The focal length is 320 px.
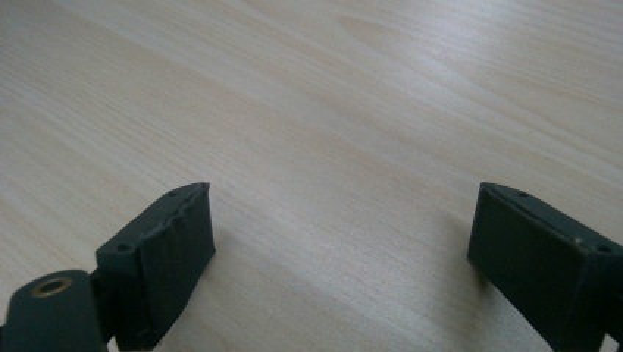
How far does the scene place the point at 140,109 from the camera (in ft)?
0.429

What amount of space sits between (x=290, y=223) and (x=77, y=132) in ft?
0.309

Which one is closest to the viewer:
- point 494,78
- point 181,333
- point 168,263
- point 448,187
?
point 168,263

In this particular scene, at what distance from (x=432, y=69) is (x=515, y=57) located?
0.129 feet

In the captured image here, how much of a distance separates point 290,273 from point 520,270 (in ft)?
0.199

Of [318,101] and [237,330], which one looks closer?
[237,330]

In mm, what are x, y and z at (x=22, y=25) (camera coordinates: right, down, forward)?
(-141, -73, 156)

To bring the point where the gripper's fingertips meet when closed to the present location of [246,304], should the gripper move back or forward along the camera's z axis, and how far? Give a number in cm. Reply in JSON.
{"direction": "back", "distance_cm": 1.8}

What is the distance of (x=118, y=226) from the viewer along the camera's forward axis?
0.347 ft

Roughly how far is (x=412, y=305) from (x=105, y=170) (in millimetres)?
115

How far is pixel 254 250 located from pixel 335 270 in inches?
1.04

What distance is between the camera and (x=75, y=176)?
0.115 meters

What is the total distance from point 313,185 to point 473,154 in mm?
61

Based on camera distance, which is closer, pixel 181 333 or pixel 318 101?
pixel 181 333

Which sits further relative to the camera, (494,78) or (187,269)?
(494,78)

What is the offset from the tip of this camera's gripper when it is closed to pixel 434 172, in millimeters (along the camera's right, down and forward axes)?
(36, -8, 3)

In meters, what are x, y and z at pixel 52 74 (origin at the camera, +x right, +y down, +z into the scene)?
(-0.115, -0.045, 0.140)

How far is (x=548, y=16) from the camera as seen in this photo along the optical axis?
155 mm

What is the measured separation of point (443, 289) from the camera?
96 millimetres

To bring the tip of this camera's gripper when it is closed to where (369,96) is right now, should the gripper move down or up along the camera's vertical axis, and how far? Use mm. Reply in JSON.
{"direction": "up", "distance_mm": 39}

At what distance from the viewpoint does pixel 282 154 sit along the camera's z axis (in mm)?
118

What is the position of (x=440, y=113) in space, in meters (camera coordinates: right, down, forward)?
(0.052, -0.025, 0.127)

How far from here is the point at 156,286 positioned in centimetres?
6.2

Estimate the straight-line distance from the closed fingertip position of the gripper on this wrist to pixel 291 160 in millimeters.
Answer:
21

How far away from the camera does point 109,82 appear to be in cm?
13.8

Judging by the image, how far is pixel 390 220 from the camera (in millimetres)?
107

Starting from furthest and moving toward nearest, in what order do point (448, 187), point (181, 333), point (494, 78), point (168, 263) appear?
1. point (494, 78)
2. point (448, 187)
3. point (181, 333)
4. point (168, 263)
